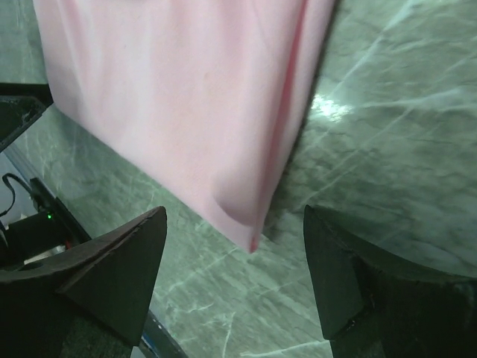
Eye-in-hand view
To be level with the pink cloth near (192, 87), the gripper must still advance 5.5 cm.
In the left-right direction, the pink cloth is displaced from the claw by 2.3 cm to the left.
